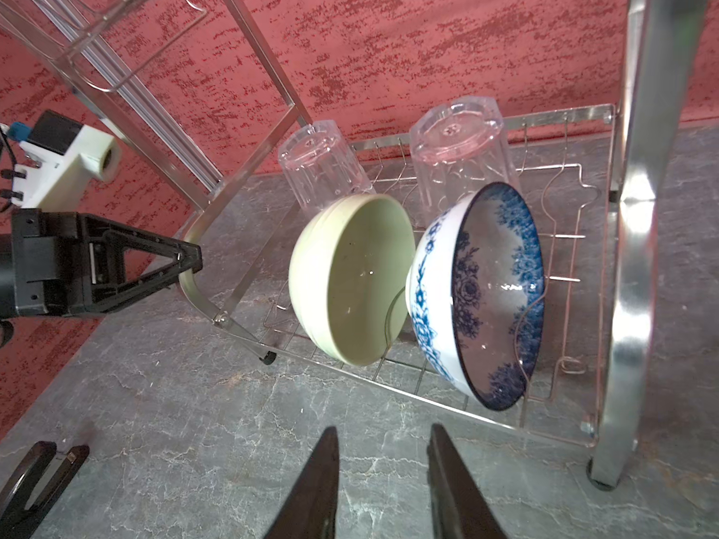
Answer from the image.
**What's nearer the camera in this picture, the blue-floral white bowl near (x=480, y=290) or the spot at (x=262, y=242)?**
blue-floral white bowl near (x=480, y=290)

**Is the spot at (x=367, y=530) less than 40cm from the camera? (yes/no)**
Yes.

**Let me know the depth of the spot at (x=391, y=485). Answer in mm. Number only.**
243

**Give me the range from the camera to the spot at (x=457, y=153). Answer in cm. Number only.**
21

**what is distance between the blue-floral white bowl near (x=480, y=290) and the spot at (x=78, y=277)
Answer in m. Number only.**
0.29

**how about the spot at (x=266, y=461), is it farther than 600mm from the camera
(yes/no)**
No.

